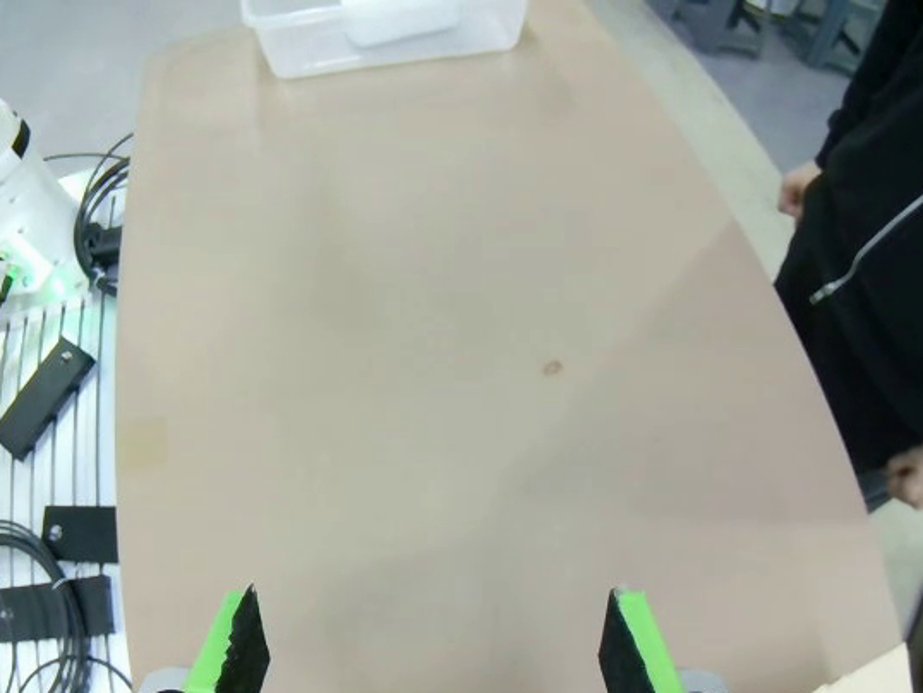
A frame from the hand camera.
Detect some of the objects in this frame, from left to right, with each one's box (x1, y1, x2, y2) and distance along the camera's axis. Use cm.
- black rectangular plate: [41, 506, 118, 564], 58.2 cm
- clear plastic container: [240, 0, 527, 79], 56.7 cm

